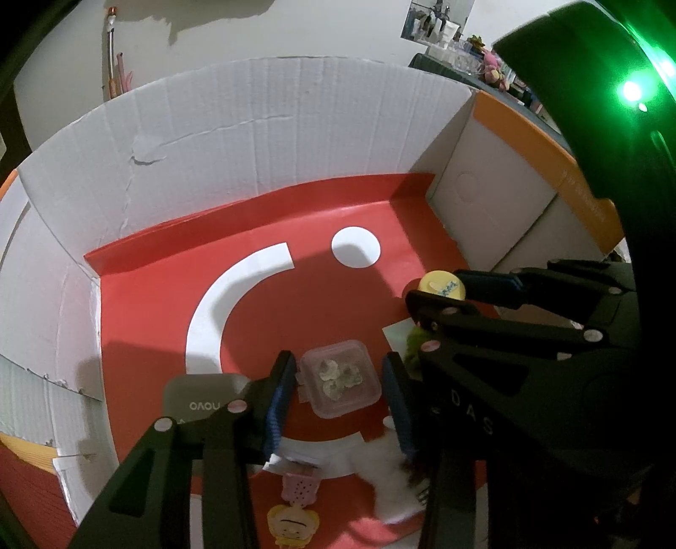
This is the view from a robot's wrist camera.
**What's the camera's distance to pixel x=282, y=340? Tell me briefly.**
Estimated at 13.0 centimeters.

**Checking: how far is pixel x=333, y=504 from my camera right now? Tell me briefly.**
It's roughly 9.2 centimeters from the lens.

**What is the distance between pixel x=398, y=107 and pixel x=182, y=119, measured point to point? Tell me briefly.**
It comes to 11.6 centimeters.

